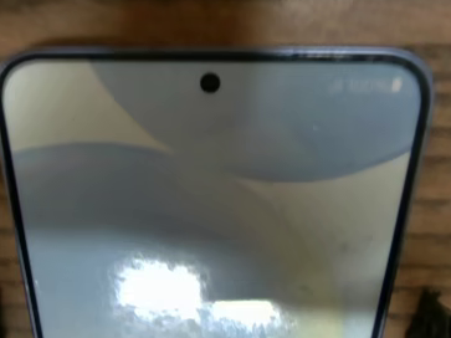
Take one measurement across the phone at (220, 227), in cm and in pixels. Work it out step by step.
Physical size ~ 8.3 cm
Edge pixels: (16, 227), (404, 227)
Apparent size = 404 - 16 = 388 px
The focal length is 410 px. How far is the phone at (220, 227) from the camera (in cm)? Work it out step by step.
Depth = focal length * physical size / apparent size = 410 * 8.3 / 388 = 8.8 cm
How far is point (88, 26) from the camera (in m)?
0.07
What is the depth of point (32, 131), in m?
0.08
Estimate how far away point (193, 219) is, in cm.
8.6
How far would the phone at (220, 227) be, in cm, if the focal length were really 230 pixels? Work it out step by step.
Depth = focal length * physical size / apparent size = 230 * 8.3 / 388 = 4.9 cm
